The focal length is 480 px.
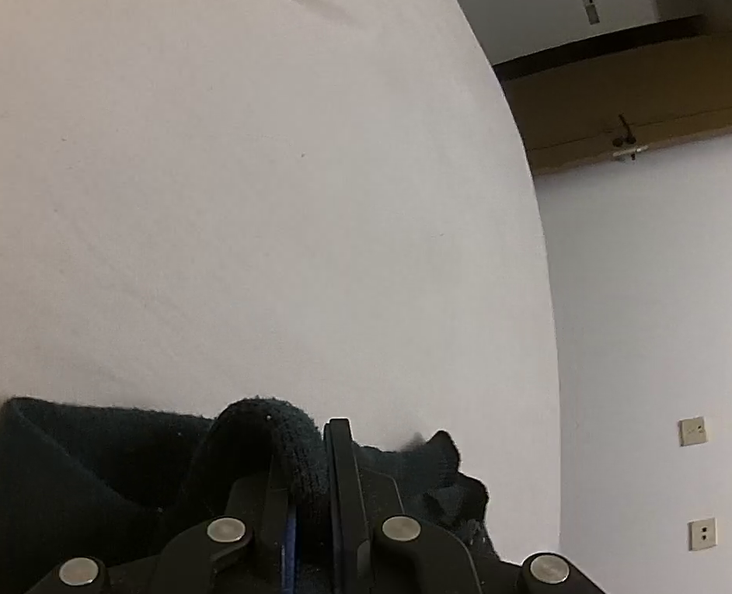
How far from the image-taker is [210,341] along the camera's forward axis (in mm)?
162

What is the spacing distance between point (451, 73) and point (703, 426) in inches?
56.72

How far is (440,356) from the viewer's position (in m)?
0.358

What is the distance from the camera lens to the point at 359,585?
0.222 ft

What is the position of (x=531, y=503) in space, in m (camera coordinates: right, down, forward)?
(0.219, 0.262, 0.554)

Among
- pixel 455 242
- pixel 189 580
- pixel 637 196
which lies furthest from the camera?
pixel 637 196

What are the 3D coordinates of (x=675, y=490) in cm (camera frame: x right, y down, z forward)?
(104.2, 61.3, 124.9)

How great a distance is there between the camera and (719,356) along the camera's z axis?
1390mm

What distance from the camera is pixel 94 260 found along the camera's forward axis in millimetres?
125

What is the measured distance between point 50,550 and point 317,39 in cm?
31.1

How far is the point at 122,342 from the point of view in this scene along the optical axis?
0.129m

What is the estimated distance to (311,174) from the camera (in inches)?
9.64

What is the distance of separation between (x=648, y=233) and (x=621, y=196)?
247 millimetres

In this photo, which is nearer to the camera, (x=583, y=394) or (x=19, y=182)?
(x=19, y=182)

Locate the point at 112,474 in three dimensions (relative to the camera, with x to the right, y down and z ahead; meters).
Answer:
(-0.069, 0.049, 0.113)

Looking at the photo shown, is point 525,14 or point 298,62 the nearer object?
point 298,62

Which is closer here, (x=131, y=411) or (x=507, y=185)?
(x=131, y=411)

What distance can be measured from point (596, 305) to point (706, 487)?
824mm

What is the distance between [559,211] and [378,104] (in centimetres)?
193.3

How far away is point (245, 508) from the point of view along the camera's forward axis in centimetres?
8.5

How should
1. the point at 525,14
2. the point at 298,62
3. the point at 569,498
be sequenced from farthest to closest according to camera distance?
the point at 525,14 → the point at 569,498 → the point at 298,62

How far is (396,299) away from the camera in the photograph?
30.8 centimetres

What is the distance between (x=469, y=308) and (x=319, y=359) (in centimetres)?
26.2
